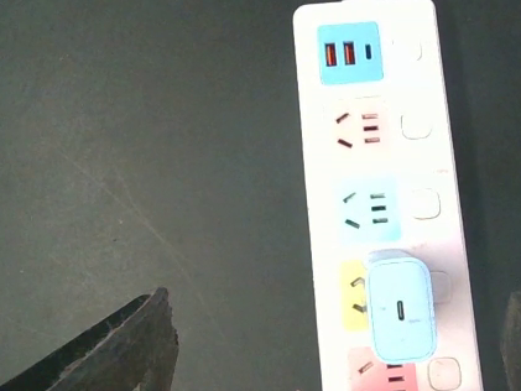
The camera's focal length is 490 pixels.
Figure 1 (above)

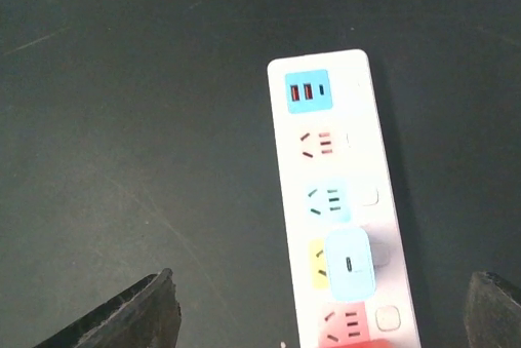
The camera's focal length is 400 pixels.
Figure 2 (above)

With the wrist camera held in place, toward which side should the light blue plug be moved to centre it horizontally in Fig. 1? Left.
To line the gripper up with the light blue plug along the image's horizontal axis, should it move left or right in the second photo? Right.
